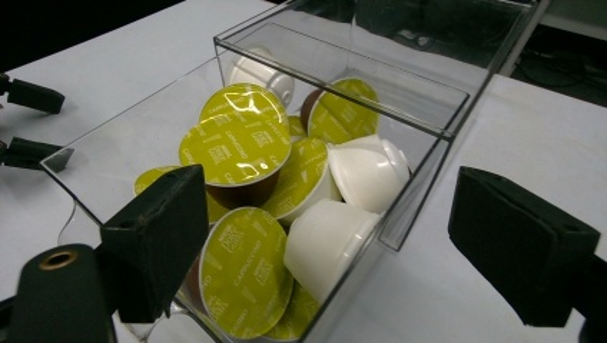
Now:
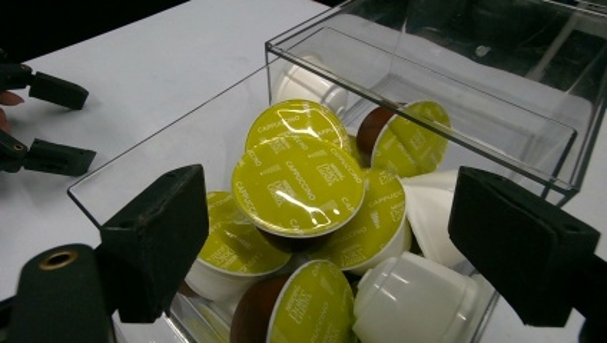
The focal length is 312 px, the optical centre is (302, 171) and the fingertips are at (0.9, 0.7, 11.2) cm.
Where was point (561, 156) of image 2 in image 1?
[454, 114]
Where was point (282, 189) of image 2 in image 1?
[220, 151]
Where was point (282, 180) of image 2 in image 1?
[221, 145]
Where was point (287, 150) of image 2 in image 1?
[228, 123]
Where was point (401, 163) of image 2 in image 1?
[336, 134]
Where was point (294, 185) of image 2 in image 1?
[231, 148]
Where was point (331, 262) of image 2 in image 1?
[265, 211]
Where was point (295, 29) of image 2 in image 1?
[241, 25]
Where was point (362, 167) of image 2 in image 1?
[295, 135]
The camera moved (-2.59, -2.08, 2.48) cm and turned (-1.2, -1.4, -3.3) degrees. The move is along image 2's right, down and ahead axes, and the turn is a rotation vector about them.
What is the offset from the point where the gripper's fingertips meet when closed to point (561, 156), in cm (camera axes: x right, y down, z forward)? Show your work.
Same point in image 1: (454, 114)
Lens distortion: small
Without the rotation = (454, 114) rotated by (1.2, 1.4, 3.3) degrees = (467, 116)
Parallax in x = 467 - 561 = -94 px
Pixels from centre = 467 - 302 = 165 px
Depth = (focal length * move right - pixels from centre * move ahead) / parallax = (312 * (-2.59) - 165 * 2.48) / (-94) = (-808.08 - 409.2) / (-94) = -1217.28 / (-94) = 12.9 cm
Right of the camera = (x - centre x) * depth / focal length = (561 - 302) * 12.9 / 312 = 10.7 cm
Down from the camera = (y - centre y) * depth / focal length = (156 - 171) * 12.9 / 312 = -0.6 cm
Offset = (right, down, depth) - fingertips = (10.7, -0.6, 12.9) - (0.9, 0.7, 11.2) = (9.8, -1.3, 1.7) cm
Would closing now pinch that exact spot? no
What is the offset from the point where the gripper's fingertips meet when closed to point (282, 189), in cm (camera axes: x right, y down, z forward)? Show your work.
Same point in image 1: (220, 151)
Lens distortion: small
Without the rotation = (220, 151) rotated by (1.2, 1.4, 3.3) degrees = (229, 140)
Parallax in x = 229 - 282 = -53 px
Pixels from centre = 229 - 302 = -73 px
Depth = (focal length * move right - pixels from centre * move ahead) / parallax = (312 * (-2.59) - (-73) * 2.48) / (-53) = (-808.08 - (-181.04)) / (-53) = -627.04 / (-53) = 11.8 cm
Right of the camera = (x - centre x) * depth / focal length = (282 - 302) * 11.8 / 312 = -0.8 cm
Down from the camera = (y - centre y) * depth / focal length = (189 - 171) * 11.8 / 312 = 0.7 cm
Offset = (right, down, depth) - fingertips = (-0.8, 0.7, 11.8) - (0.9, 0.7, 11.2) = (-1.7, 0.0, 0.6) cm
Would closing now pinch that exact spot? maybe
